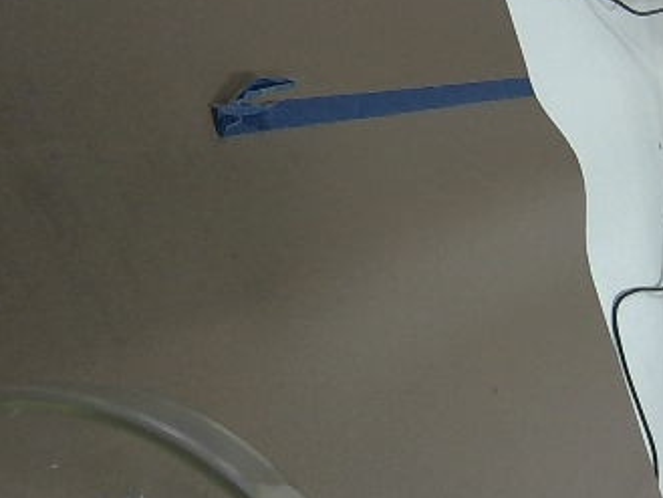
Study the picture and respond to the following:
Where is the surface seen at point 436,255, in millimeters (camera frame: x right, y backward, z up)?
(41, -364, -2)

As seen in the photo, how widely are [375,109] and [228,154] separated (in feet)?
0.276

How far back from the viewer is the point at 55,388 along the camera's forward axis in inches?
8.98

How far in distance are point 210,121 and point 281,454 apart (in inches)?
4.03

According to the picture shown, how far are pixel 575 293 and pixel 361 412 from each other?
17.3cm

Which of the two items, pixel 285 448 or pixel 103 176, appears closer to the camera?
pixel 103 176

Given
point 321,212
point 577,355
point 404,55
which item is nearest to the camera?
point 321,212

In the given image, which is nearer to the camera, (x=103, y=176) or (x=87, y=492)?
(x=87, y=492)

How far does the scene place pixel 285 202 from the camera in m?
0.306

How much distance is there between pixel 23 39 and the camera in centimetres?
24.6

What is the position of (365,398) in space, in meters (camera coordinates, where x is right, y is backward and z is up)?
(0.012, -0.314, -0.049)

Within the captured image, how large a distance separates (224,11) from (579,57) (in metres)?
0.556

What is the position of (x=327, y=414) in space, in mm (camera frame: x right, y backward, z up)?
(-1, -299, -52)

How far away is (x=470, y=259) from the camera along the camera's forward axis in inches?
15.02

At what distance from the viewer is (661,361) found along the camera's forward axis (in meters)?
0.760

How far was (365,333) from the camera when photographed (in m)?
0.321

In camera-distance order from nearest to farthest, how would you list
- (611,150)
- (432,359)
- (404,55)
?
(432,359) → (404,55) → (611,150)

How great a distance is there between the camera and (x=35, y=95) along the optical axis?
9.62 inches

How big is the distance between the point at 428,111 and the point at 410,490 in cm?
15.3

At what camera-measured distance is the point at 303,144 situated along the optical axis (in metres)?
0.319

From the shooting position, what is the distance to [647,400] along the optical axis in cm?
72.5

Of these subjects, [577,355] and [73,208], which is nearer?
[73,208]

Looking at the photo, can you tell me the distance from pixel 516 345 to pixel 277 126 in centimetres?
15.1
